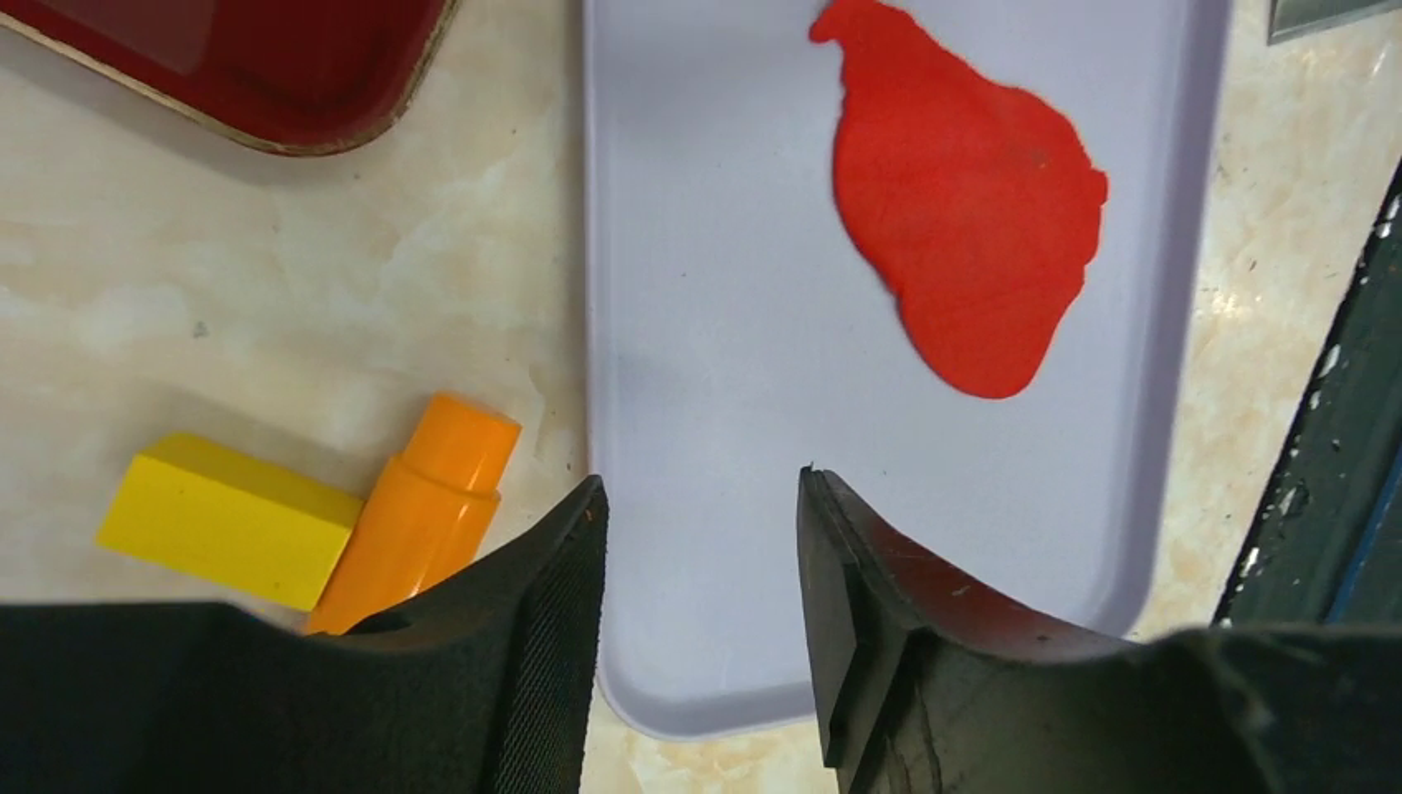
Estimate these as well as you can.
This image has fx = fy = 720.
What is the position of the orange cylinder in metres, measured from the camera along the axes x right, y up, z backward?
(-0.072, -0.028, -0.182)

